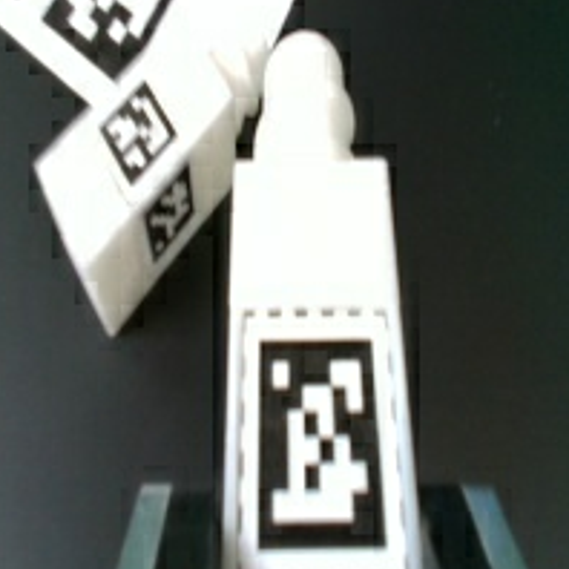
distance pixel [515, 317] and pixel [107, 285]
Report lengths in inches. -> About 6 inches.
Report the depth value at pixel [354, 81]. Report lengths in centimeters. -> About 22 centimeters.
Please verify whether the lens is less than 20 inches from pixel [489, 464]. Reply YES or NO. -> YES.
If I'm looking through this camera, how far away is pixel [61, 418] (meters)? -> About 0.16 meters.
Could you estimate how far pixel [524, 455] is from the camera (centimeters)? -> About 17 centimeters.
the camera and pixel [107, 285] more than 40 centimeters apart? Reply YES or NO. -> NO.
